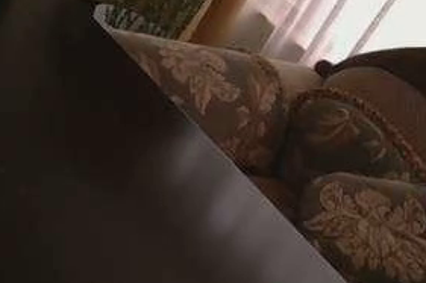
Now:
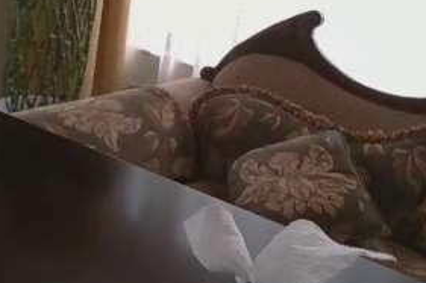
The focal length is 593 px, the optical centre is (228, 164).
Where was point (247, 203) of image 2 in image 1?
[316, 231]
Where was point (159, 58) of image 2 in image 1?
[274, 29]
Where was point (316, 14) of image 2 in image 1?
out of view
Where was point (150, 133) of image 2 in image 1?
[243, 110]
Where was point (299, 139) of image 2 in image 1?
[397, 184]
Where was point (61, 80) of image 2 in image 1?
[169, 11]
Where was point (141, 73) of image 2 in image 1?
[248, 36]
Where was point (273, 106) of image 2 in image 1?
[383, 135]
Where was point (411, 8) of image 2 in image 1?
out of view
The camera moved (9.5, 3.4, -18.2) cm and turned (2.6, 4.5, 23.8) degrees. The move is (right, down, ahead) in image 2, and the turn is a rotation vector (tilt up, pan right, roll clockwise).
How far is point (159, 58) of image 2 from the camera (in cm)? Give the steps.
In image 1: (274, 29)
Lens distortion: small
Corrected for the turn = (274, 29) rotated by (-2.6, -4.5, -23.8) degrees = (176, 59)
Disparity in x = 176 − 159 = 17 px
Pixels from centre = 176 − 228 = -52 px
Depth = (focal length × move right − pixels from centre × move ahead) / disparity = (593 × 9.5 − (-52) × (-18.2)) / 17 = (5633.5 − 946.4) / 17 = 4687.1 / 17 = 275.7 cm
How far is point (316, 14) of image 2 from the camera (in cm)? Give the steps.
In image 1: out of view, so can't triangulate
Estimated depth ≈ 177.1 cm
